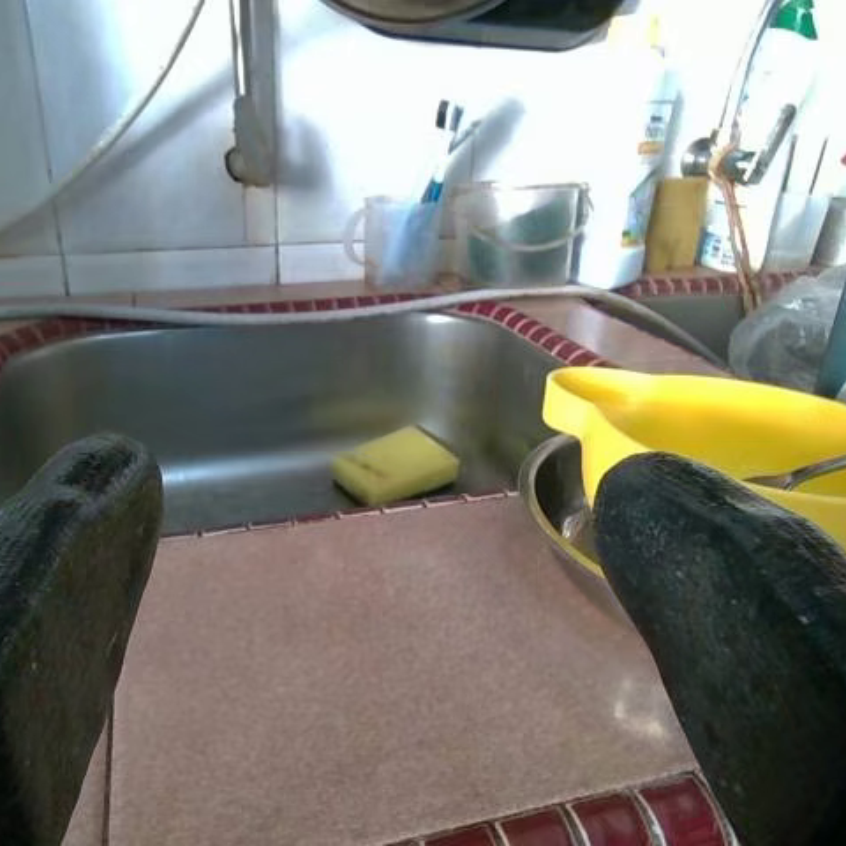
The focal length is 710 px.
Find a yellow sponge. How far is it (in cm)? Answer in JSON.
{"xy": [395, 466], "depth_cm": 62.0}
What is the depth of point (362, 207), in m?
0.672
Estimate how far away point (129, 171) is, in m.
0.605
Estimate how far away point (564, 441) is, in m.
0.289
